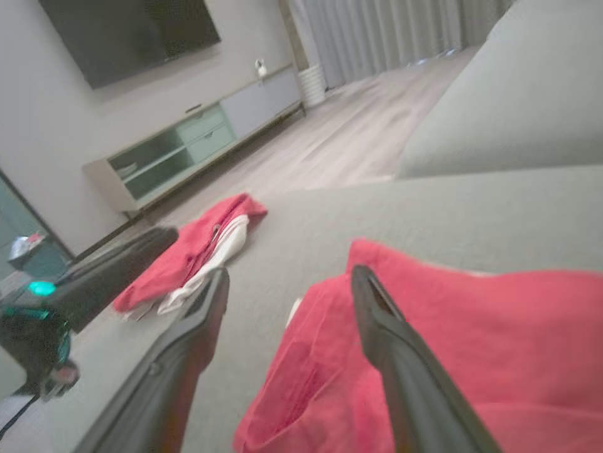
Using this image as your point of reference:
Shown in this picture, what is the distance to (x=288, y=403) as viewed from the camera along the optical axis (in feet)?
0.419

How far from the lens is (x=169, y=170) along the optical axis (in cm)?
222.5

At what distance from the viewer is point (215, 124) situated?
239.3cm

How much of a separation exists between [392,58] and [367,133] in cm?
211.5

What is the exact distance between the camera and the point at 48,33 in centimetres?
182.6

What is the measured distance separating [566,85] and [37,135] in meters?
2.407

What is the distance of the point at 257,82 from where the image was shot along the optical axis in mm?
2701

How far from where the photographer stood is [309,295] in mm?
173

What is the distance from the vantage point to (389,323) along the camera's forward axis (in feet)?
0.263

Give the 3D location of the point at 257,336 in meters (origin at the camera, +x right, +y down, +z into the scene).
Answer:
(-0.039, 0.096, 0.263)

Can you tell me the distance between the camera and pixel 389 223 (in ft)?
1.089

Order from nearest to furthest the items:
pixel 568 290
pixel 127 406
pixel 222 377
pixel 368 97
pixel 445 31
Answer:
1. pixel 127 406
2. pixel 568 290
3. pixel 222 377
4. pixel 368 97
5. pixel 445 31

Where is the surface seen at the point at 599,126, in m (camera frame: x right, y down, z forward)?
(0.395, -0.133, 0.423)

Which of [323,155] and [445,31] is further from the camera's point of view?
[445,31]

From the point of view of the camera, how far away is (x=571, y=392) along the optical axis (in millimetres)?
105

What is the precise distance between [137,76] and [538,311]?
275.1cm

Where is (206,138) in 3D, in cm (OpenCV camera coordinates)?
(-71.4, -65.3, 233.3)

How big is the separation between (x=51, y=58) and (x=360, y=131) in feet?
6.444

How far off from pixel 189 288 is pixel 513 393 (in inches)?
12.88

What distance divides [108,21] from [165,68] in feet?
1.531

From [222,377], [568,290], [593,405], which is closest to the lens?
[593,405]

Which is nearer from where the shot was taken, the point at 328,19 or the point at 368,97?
the point at 368,97

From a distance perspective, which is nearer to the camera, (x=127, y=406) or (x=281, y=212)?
(x=127, y=406)
